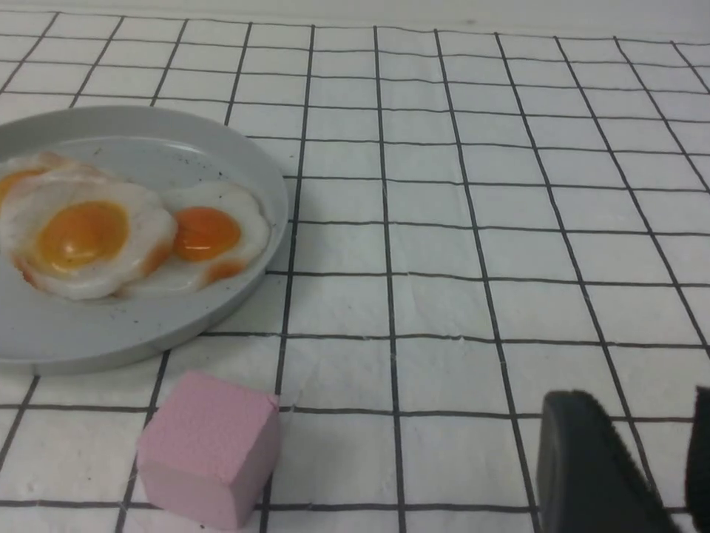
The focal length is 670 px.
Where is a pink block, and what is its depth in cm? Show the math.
Location: (210, 439)
Endpoints: (149, 424), (270, 472)
Size in pixels = √((270 − 149)² + (472 − 424)²) = 130 px
True size ≈ 4.4 cm
Depth = focal length × true size ÷ size in pixels = 670 × 4.4 ÷ 130 = 22.7 cm
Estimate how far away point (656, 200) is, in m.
0.378
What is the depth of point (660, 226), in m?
0.361
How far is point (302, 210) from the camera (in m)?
0.357
